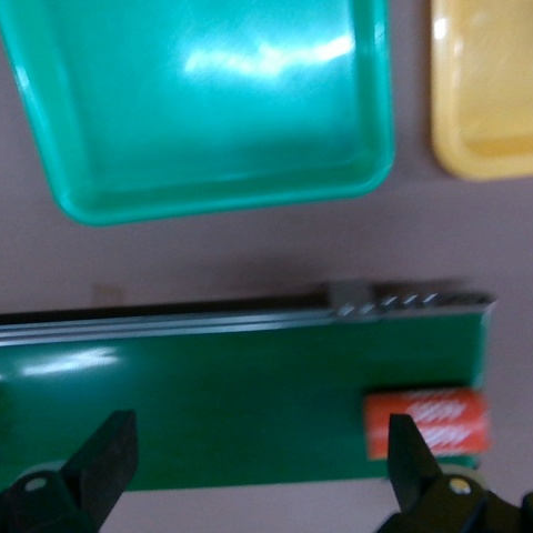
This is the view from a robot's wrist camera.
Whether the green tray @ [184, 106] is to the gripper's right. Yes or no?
No
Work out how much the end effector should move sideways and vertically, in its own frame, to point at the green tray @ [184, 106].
Left 2.7 inches, up 6.3 inches
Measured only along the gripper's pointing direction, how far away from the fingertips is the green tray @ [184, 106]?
6.8 inches
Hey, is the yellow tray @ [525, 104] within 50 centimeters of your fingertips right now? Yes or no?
Yes
